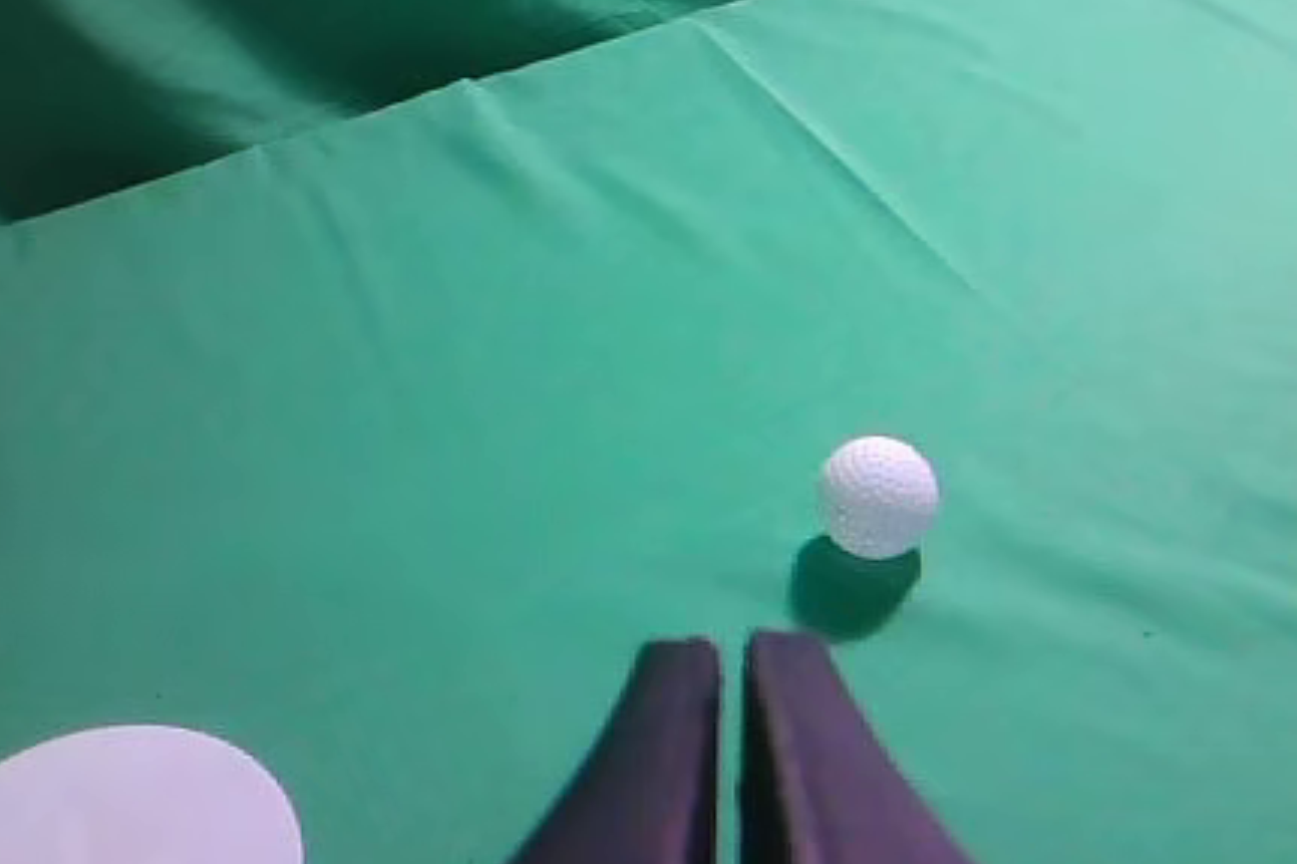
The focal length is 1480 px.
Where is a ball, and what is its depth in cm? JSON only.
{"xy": [880, 486], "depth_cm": 46.3}
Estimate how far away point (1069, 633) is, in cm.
45.8
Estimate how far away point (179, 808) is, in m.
0.437
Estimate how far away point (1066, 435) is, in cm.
52.5
